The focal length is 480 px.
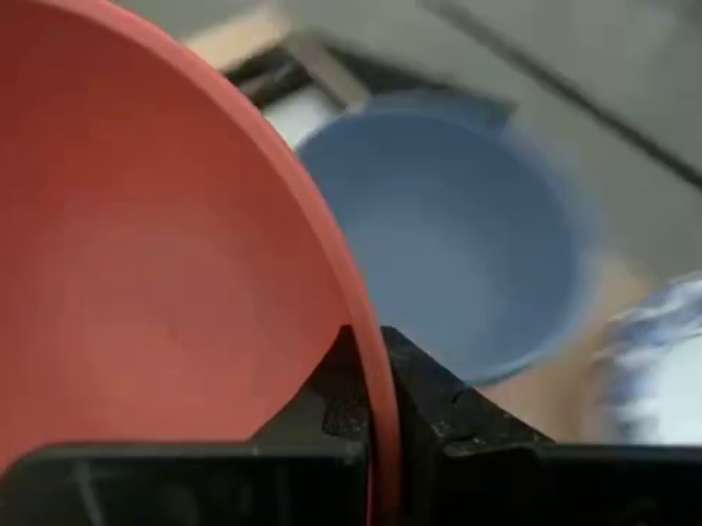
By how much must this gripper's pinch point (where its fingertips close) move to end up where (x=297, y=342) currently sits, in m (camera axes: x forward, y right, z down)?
(0.011, -0.018, 0.001)

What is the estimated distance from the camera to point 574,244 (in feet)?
0.86

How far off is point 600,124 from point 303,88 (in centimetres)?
158.1

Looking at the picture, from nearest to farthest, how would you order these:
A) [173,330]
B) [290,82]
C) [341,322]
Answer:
[341,322] < [173,330] < [290,82]

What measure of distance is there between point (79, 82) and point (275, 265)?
6.4 cm

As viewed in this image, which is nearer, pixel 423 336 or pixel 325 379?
pixel 325 379

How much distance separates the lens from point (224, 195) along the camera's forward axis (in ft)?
0.39

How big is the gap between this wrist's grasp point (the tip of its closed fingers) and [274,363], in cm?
3.1

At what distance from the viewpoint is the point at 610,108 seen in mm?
1875

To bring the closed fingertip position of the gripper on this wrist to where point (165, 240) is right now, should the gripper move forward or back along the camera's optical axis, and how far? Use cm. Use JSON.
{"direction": "forward", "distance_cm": 2.4}

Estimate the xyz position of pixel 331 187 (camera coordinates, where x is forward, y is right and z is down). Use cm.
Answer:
(30.6, -1.3, -4.9)

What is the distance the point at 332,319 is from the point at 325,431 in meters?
0.05

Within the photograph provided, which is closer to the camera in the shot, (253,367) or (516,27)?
(253,367)

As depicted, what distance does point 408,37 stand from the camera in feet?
6.68

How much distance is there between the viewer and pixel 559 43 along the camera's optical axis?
206.5 cm

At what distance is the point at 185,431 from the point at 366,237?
19.7 cm

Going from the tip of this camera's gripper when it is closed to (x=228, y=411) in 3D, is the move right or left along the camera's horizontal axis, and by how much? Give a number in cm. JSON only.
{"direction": "left", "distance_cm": 3.9}

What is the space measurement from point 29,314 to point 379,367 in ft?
0.41

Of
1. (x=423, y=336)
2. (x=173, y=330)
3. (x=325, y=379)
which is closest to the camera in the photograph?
(x=325, y=379)

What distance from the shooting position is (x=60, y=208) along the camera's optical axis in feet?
0.44

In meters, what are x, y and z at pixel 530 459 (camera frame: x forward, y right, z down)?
(0.039, 0.014, 0.016)

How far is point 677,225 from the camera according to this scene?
1.62 meters

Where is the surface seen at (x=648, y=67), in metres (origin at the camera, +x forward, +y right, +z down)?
(2.009, 1.223, -0.806)

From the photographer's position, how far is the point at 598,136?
1809 mm

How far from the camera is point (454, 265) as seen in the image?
0.30 metres

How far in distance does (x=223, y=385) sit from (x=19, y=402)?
0.07 m

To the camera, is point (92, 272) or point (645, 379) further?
point (645, 379)
